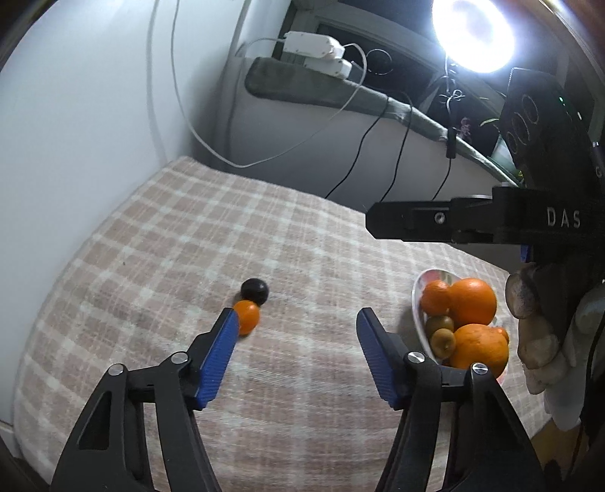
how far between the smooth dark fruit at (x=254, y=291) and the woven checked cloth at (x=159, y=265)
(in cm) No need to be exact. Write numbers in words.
Ten centimetres
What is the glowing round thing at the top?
A bright ring light
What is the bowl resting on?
It is on a table with a beige and white checked covering.
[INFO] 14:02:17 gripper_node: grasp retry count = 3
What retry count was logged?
The logged grasp retry count was 3.
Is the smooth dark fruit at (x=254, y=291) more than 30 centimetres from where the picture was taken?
No
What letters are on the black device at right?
The letters "DAS" are printed on it in white.
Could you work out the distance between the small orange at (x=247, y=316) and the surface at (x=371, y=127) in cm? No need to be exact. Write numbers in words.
Forty-one centimetres
